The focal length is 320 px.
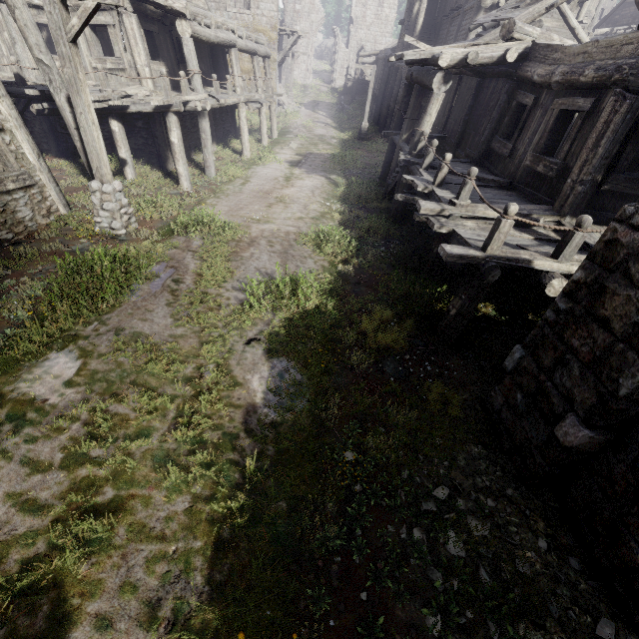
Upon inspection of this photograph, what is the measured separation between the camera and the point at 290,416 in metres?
4.34

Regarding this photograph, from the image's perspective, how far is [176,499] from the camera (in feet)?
11.1

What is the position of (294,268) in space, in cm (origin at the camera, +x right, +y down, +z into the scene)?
(-61, -122, 761)

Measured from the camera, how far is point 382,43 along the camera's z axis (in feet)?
150

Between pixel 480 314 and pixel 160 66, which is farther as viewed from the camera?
pixel 160 66

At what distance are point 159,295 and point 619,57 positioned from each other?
31.7 ft

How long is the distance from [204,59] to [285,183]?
32.0 feet

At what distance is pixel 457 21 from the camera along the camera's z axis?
67.0ft

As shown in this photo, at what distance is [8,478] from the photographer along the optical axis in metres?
3.39

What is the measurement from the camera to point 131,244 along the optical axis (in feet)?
25.0

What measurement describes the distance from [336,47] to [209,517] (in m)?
59.4

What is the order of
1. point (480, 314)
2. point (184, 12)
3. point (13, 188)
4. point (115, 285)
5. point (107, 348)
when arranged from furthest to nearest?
point (184, 12) > point (13, 188) > point (480, 314) > point (115, 285) > point (107, 348)

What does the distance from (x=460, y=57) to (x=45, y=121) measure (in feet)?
52.8

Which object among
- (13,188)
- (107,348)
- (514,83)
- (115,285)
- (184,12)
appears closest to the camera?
(107,348)

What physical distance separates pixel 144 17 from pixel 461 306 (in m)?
16.0

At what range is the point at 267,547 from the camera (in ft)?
10.5

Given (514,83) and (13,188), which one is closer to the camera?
(13,188)

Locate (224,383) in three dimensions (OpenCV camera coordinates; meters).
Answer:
(-1.39, 0.94, 4.66)

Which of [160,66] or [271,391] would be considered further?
[160,66]

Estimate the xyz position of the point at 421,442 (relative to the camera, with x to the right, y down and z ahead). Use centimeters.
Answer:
(142, 172, 445)

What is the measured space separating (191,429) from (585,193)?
8295mm

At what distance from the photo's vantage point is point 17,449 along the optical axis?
3.62 metres

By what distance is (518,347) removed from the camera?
170 inches
